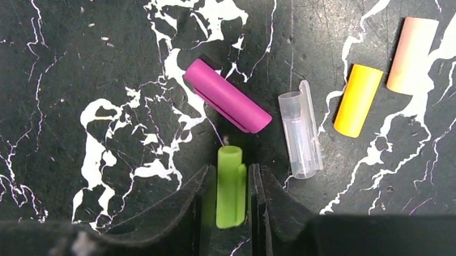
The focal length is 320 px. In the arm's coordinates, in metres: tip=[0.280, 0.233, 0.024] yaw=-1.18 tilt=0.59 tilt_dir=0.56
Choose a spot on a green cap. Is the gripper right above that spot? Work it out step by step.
Green cap: at (231, 184)
Where the gripper would land: (231, 170)
Offset right in the picture ≈ 0.000 m
Offset up in the picture ≈ -0.005 m
Picture right, in the arm's axes = (cos(yaw), sin(yaw)) = (cos(-1.18), sin(-1.18)) = (0.381, -0.925)
Picture up, in the arm's axes = (-sin(yaw), cos(yaw)) = (0.925, 0.381)
Move = offset right * picture right + offset up * picture up = 0.000 * (0.381, -0.925) + (-0.005) * (0.925, 0.381) = (-0.005, -0.002) m
Target = tip + move = (0.280, 0.233) + (-0.005, -0.002) = (0.275, 0.231) m
Distance to move = sqrt((-0.005)^2 + (-0.002)^2) = 0.005 m
Lined up (within 0.02 m)? 0.005 < 0.02, so yes
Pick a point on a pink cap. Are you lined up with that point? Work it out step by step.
Pink cap: at (213, 88)
Where the gripper would land: (231, 170)
Offset right in the picture ≈ -0.008 m
Offset up in the picture ≈ 0.038 m
Picture right, in the arm's axes = (cos(yaw), sin(yaw)) = (cos(-1.18), sin(-1.18)) = (0.381, -0.925)
Picture up, in the arm's axes = (-sin(yaw), cos(yaw)) = (0.925, 0.381)
Move = offset right * picture right + offset up * picture up = -0.008 * (0.381, -0.925) + 0.038 * (0.925, 0.381) = (0.032, 0.022) m
Target = tip + move = (0.280, 0.233) + (0.032, 0.022) = (0.312, 0.255) m
Distance to move = sqrt(0.032^2 + 0.022^2) = 0.039 m
Lined up (within 0.02 m)? 0.039 >= 0.02, so no
